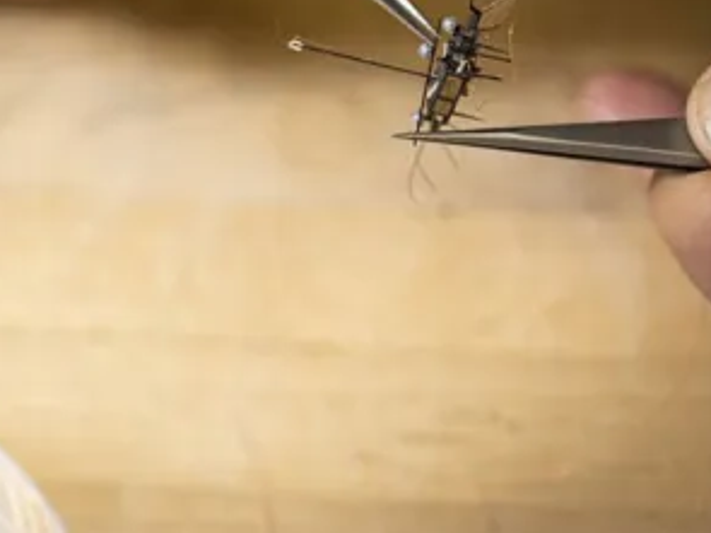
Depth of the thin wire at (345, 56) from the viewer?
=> The depth is 44.0 cm.
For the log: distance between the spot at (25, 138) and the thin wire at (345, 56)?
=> Somewhere around 5.5 cm.
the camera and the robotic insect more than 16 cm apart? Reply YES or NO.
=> YES
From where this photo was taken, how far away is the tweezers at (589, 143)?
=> I'd say 36.8 cm.
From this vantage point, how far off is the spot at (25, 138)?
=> Approximately 44.1 cm.
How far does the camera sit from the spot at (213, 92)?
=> Maybe 44.6 cm.
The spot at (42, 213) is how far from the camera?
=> I'd estimate 43.3 cm.
